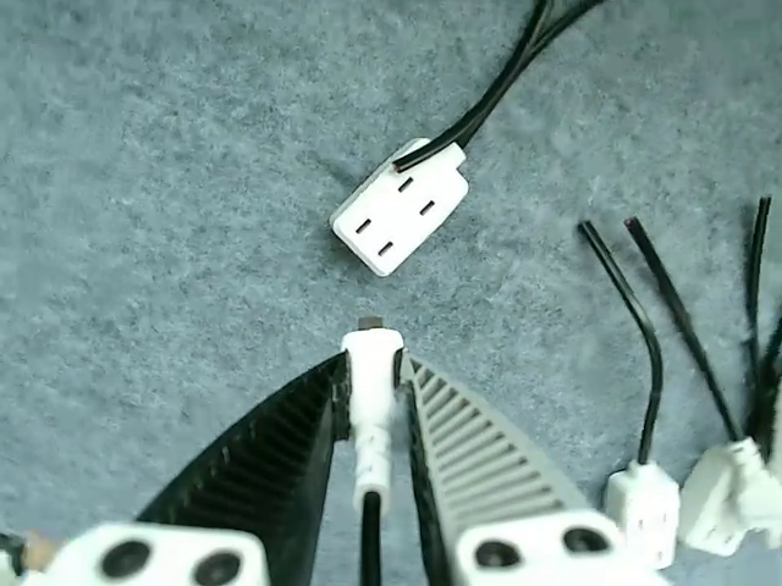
Find the true width of the white plug near (395, 208). No need to be exact. Answer: 3 centimeters
How far off is the white plug near (395, 208) from whoever took this picture? No need to be exact. Answer: 21 centimeters
Length of the white plug near (395, 208)? No need to be exact. Answer: 6 centimeters
